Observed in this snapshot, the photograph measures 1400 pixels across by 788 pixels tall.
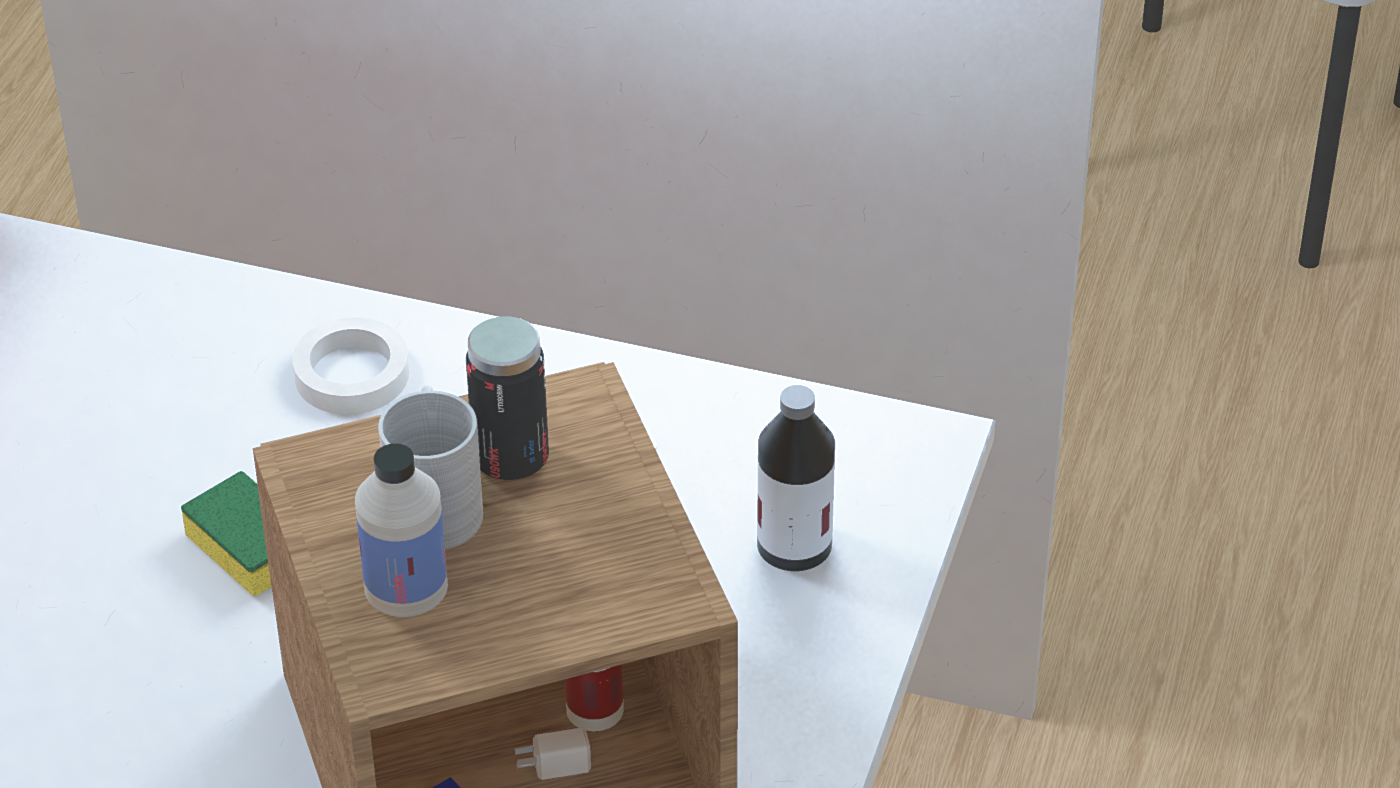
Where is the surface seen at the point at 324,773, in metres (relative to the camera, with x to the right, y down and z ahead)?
(-0.309, 0.312, 2.740)

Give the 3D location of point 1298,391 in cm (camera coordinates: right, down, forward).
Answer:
(76.5, -0.3, 425.8)

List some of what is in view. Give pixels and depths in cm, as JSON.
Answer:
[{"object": "bottle", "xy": [401, 535], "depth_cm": 249.2}, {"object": "jar", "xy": [508, 397], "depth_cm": 258.9}]

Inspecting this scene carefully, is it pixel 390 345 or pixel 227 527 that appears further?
pixel 390 345

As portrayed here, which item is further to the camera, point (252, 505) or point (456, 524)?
point (252, 505)

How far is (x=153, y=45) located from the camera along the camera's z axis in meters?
3.56

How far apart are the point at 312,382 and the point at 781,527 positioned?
486 mm

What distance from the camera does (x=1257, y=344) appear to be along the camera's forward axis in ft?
14.18

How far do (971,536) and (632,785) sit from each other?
99.8 cm

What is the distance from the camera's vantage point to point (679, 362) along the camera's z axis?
316.0cm

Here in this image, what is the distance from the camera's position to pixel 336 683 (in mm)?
2504

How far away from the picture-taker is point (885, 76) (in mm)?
3284

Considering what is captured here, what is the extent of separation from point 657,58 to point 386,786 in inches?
35.99

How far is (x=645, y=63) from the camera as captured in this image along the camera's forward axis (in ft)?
11.04

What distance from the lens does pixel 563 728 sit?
2.81m

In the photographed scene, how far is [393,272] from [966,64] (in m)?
0.76

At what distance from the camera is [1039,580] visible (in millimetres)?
3700
